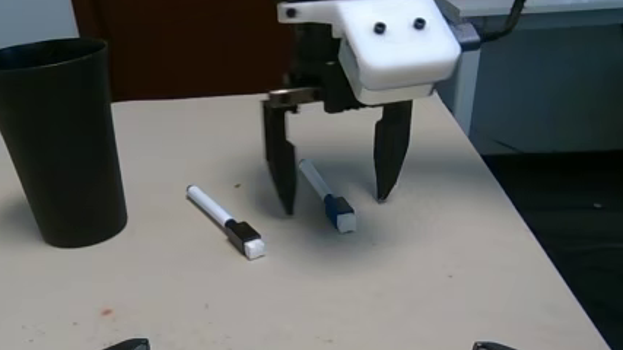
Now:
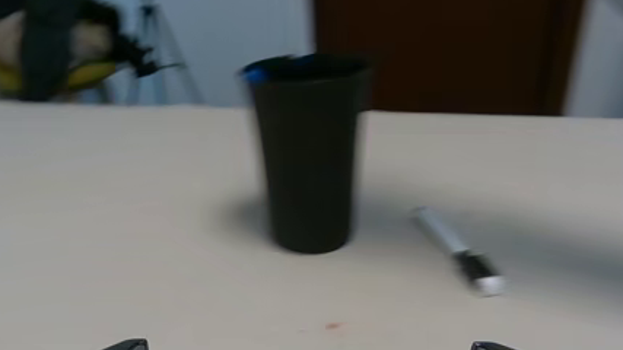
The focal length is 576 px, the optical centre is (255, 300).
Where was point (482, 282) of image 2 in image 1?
[246, 246]
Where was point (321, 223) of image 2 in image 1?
[88, 213]
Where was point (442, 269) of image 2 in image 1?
[216, 240]
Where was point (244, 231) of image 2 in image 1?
[11, 233]
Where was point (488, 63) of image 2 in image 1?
[268, 52]
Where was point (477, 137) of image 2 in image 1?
[245, 116]
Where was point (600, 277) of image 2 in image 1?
[351, 227]
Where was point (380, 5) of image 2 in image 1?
[157, 1]
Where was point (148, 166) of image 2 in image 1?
out of view
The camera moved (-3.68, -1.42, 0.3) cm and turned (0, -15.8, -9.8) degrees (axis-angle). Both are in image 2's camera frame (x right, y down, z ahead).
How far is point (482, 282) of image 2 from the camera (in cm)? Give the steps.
Same point in image 1: (246, 246)
Lens distortion: small
Corrected for the turn = (246, 246) rotated by (0, 15.8, 9.8) degrees = (417, 257)
Disparity in x = 417 - 482 = -65 px
Pixels from centre = 417 - 255 = 162 px
Depth = (focal length * move right - pixels from centre * move ahead) / disparity = (576 * (-3.68) - 162 * 0.3) / (-65) = (-2119.68 - 48.6) / (-65) = -2168.28 / (-65) = 33.4 cm
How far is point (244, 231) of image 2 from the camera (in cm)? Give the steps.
Same point in image 1: (11, 233)
Lens distortion: small
Corrected for the turn = (11, 233) rotated by (0, 15.8, 9.8) degrees = (195, 213)
Disparity in x = 195 - 244 = -49 px
Pixels from centre = 195 - 255 = -60 px
Depth = (focal length * move right - pixels from centre * move ahead) / disparity = (576 * (-3.68) - (-60) * 0.3) / (-49) = (-2119.68 - (-18)) / (-49) = -2101.68 / (-49) = 42.9 cm
